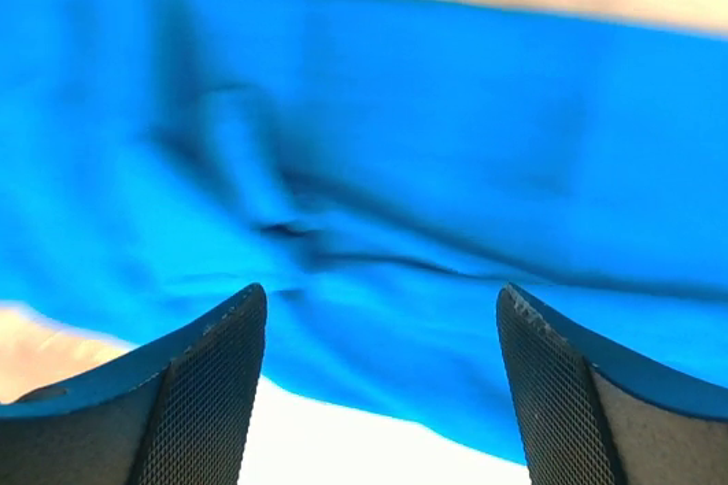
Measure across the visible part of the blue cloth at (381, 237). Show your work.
True size ≈ 18.6 cm
Endpoints: (357, 408), (416, 2)
Apparent size = √((416 − 357)² + (408 − 2)²) = 410 px
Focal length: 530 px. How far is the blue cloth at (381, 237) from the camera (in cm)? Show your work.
Distance from the camera = focal length × true size / apparent size = 530 × 18.6 / 410 = 24.0 cm
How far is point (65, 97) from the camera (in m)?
0.27
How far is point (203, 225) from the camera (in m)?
0.24
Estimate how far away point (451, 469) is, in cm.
25.7
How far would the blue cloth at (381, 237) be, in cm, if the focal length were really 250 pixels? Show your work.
Distance from the camera = focal length × true size / apparent size = 250 × 18.6 / 410 = 11.3 cm
